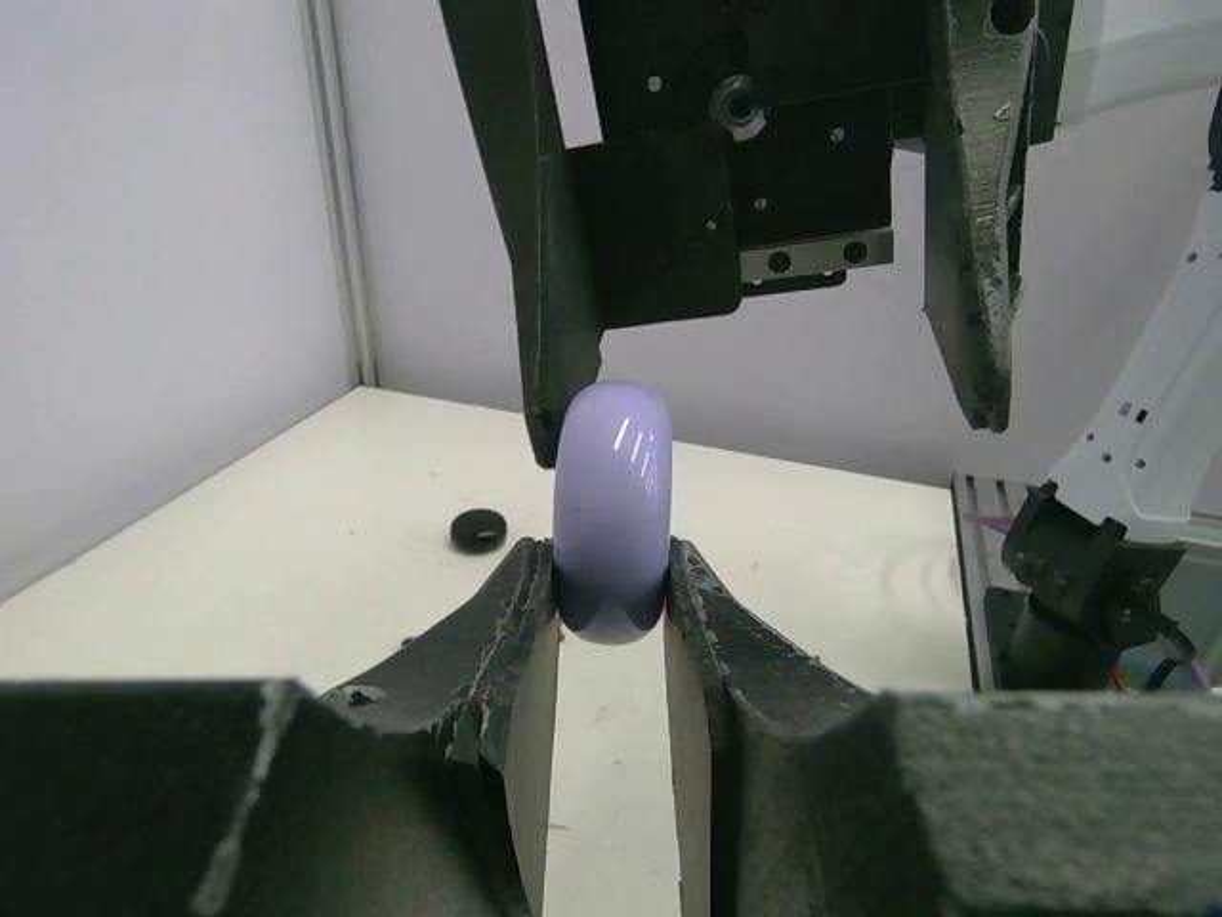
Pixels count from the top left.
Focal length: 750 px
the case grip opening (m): 0.020
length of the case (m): 0.046
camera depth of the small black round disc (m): 0.646
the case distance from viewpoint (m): 0.122
